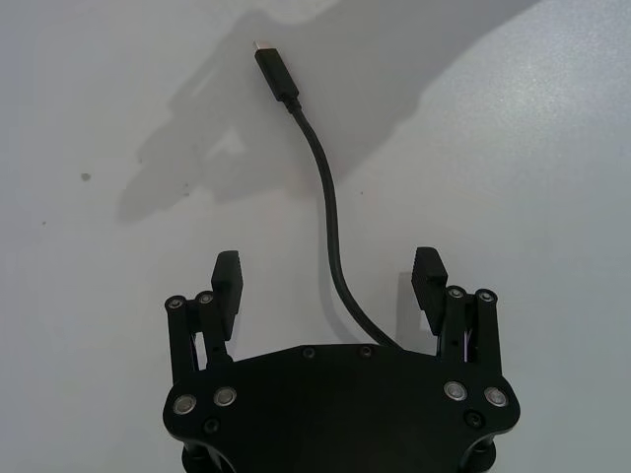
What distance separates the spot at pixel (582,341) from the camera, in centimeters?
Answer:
19.8 centimeters.
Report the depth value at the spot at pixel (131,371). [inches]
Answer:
8.8 inches.
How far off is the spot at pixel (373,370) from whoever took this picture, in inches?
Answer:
4.3 inches.
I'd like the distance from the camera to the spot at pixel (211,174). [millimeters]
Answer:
245 millimeters.
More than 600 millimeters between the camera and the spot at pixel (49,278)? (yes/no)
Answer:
No.
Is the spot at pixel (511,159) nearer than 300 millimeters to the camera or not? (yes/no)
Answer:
Yes.
